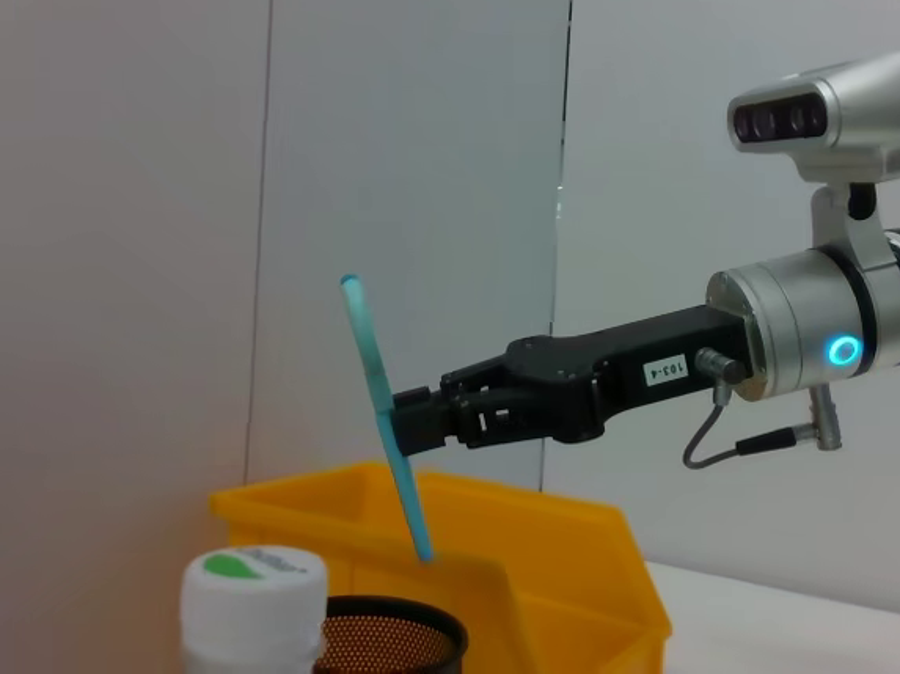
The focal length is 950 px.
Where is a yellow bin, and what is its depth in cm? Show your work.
Location: (542, 575)
Opposite edges: (230, 527), (666, 615)
Apparent size = sqrt((666 - 230)**2 + (615 - 527)**2) = 445 px
Physical size ~ 24.3 cm
Depth = focal length * physical size / apparent size = 950 * 24.3 / 445 = 51.9 cm
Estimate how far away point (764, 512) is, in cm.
84.1
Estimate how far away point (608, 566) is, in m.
0.545
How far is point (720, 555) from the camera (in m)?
0.857
